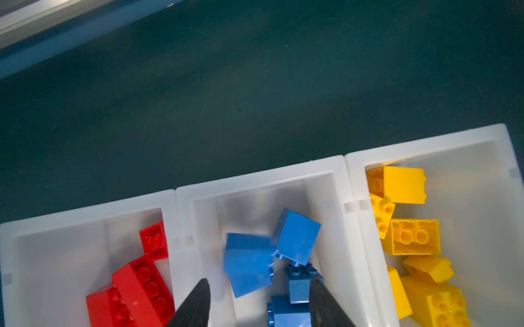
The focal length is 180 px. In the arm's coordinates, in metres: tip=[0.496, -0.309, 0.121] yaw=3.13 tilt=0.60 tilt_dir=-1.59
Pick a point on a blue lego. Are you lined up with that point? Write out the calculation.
Blue lego: at (297, 229)
Spot straight below the gripper: (259, 236)
Gap right in the picture ≈ 0.035 m
Gap up in the picture ≈ 0.008 m
Picture right, in the arm's axes = (cos(yaw), sin(yaw)) = (cos(3.13), sin(3.13)) = (-1.000, 0.012)
Picture up, in the arm's axes = (-sin(yaw), cos(yaw)) = (-0.012, -1.000)
Move = gap right · picture right + gap up · picture up = 0.035 · (-1.000, 0.012) + 0.008 · (-0.012, -1.000) = (-0.035, -0.008) m
Target = tip + move = (0.496, -0.309) + (-0.035, -0.008) = (0.461, -0.317) m
Length of the move = √((-0.035)² + (-0.008)²) = 0.036 m
Lined up (within 0.02 m)? 0.036 ≥ 0.02, so no
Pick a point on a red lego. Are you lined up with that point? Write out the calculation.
Red lego: at (139, 283)
Spot straight below the gripper: (259, 236)
Gap right in the picture ≈ -0.109 m
Gap up in the picture ≈ -0.036 m
Picture right, in the arm's axes = (cos(yaw), sin(yaw)) = (cos(3.13), sin(3.13)) = (-1.000, 0.012)
Picture up, in the arm's axes = (-sin(yaw), cos(yaw)) = (-0.012, -1.000)
Move = gap right · picture right + gap up · picture up = -0.109 · (-1.000, 0.012) + (-0.036) · (-0.012, -1.000) = (0.109, 0.035) m
Target = tip + move = (0.496, -0.309) + (0.109, 0.035) = (0.605, -0.274) m
Length of the move = √(0.109² + 0.035²) = 0.114 m
Lined up (within 0.02 m)? 0.114 ≥ 0.02, so no
